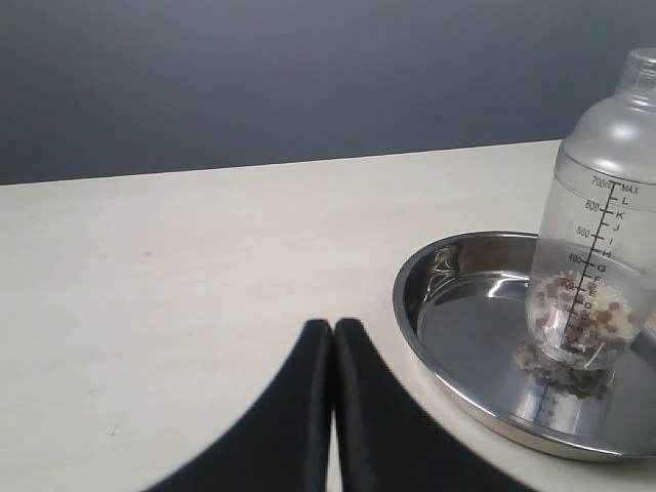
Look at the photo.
As seen in the photo, which lies farther from the camera: the dish near (450,359) or pixel (405,180)?
Answer: Pixel (405,180) is farther.
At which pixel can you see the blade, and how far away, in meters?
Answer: This photo doesn't show any blade.
What's the straight distance from pixel (24,356) over to pixel (84,226)? A rough figure will do.
Answer: Around 0.19 m, point to point.
